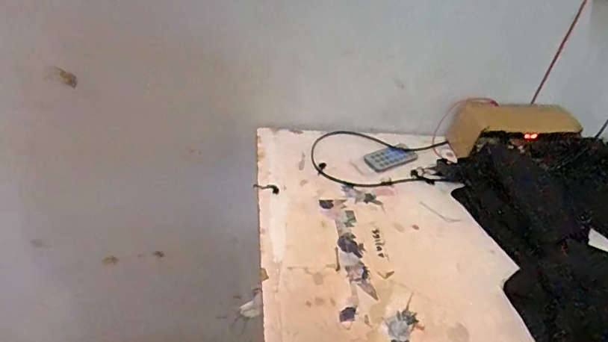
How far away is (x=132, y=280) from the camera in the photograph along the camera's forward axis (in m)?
0.944

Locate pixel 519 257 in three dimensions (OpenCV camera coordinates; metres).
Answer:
(0.260, 0.105, 0.528)

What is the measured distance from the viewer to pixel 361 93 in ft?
2.181

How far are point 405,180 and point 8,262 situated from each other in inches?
31.00

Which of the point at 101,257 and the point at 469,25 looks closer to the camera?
the point at 469,25

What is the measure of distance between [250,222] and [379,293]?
474 millimetres

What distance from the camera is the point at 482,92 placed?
0.704 m

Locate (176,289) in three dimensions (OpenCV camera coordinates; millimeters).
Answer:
(-293, 272, 1009)

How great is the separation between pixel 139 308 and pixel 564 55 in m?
0.969

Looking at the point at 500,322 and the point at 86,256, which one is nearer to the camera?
the point at 500,322

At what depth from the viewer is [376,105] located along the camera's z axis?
682 mm

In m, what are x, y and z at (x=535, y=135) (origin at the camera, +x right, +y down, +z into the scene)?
(0.362, -0.056, 0.687)

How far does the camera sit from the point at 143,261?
901 mm

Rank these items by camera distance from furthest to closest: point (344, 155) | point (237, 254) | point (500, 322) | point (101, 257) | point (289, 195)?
point (237, 254) > point (101, 257) > point (344, 155) > point (289, 195) > point (500, 322)

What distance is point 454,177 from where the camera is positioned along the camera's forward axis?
25.17 inches

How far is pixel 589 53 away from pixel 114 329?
1.066 m

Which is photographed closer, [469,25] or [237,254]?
[469,25]

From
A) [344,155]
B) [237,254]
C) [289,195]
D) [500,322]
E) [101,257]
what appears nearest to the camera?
[500,322]

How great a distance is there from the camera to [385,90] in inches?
26.11

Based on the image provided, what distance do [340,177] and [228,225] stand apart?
0.364m

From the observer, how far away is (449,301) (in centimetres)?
48.9

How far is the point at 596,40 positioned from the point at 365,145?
0.363 meters

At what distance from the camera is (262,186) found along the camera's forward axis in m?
0.594
